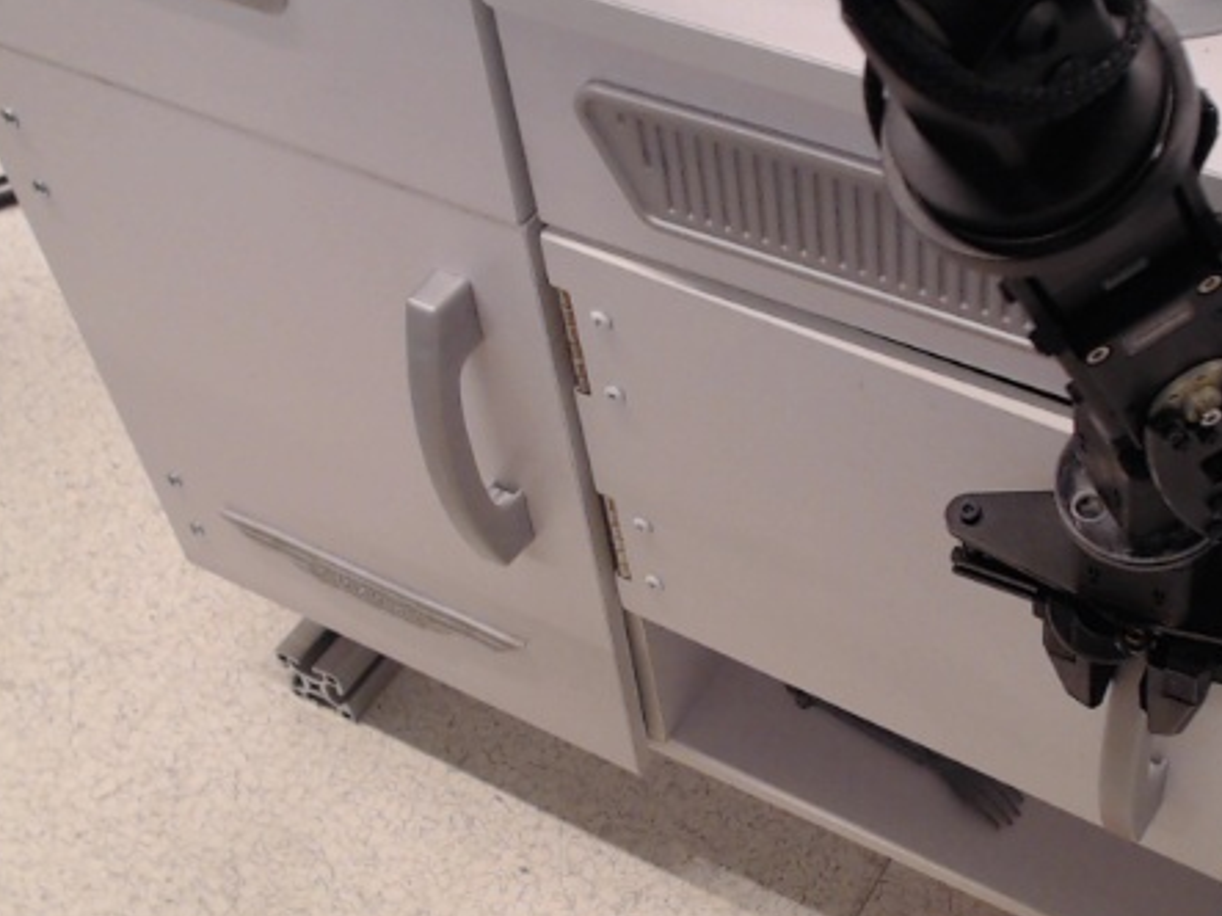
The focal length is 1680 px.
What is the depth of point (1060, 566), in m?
0.414
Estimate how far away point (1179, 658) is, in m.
0.414
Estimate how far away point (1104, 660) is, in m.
0.458
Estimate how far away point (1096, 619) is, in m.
0.425
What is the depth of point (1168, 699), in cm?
43.0
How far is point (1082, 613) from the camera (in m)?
0.425
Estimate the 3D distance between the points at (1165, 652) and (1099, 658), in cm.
3.1
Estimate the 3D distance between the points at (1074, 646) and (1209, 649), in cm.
3.5
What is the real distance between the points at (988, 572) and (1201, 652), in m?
0.059
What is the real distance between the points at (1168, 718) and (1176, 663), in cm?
3.6
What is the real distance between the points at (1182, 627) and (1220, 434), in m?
0.098
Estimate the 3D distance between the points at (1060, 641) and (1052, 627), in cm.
0.7
